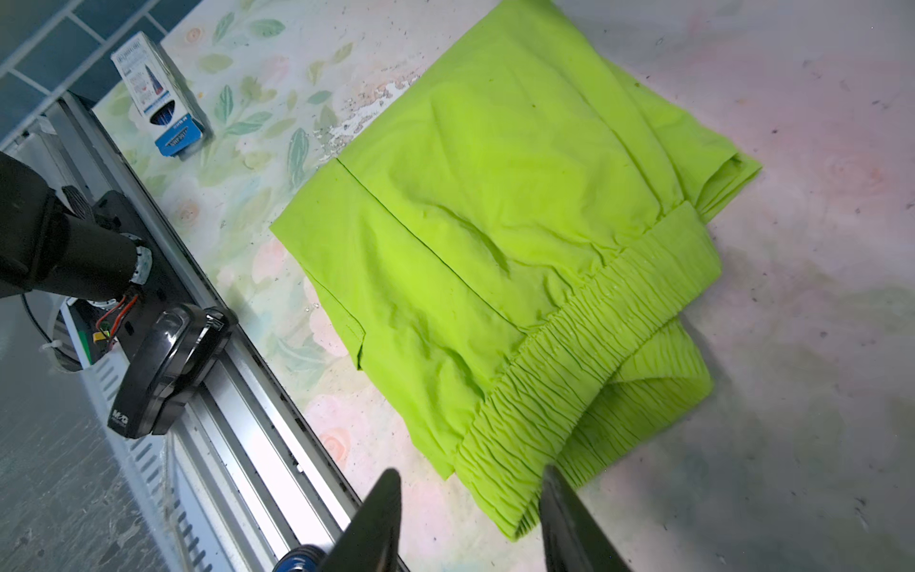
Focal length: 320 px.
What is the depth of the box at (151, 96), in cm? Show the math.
Physical size ≈ 5.2 cm
Edges: (136, 105), (176, 82)
Size in the image = √((176 − 136)² + (105 − 82)²) = 46 px
Depth = focal length × physical size / size in the image = 320 × 5.2 / 46 = 36.2 cm
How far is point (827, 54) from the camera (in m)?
0.244
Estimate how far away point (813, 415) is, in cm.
19.4
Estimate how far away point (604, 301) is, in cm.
19.6
